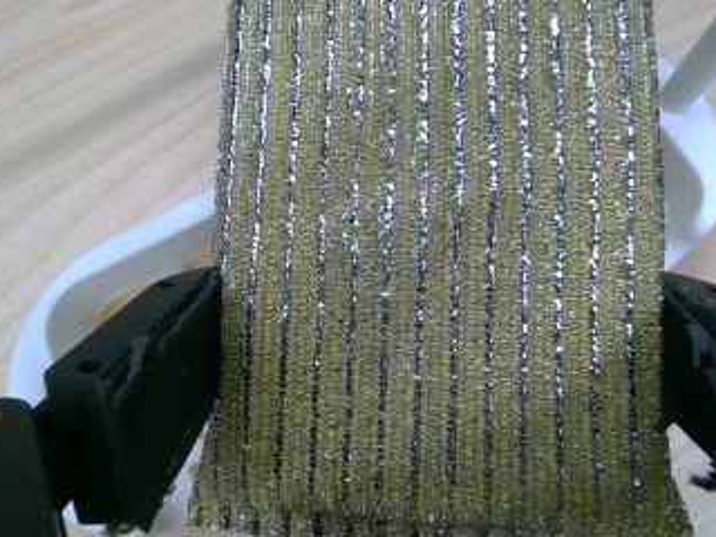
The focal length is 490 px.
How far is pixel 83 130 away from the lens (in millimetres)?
151

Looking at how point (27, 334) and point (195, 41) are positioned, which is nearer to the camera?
point (27, 334)

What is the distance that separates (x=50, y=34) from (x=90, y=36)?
1.4 cm

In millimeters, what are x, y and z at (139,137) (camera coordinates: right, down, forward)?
(-65, -39, 148)

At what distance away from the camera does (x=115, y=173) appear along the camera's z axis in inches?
5.75

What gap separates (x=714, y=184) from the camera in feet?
0.319

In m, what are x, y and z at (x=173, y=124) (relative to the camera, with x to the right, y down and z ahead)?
(-0.055, -0.043, 0.148)

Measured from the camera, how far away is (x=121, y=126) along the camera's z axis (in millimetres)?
150

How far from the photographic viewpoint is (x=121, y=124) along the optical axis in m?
0.150

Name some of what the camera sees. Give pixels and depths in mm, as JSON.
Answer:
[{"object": "rod", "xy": [714, 52], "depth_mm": 86}]

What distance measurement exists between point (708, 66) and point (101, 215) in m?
0.153

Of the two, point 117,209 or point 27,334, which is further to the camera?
point 117,209

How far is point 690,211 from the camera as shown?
3.92 inches

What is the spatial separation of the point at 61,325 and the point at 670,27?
0.599 feet

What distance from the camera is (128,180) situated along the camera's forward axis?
0.145m

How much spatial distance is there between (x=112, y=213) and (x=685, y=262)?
0.158 meters

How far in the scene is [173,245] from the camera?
115 millimetres
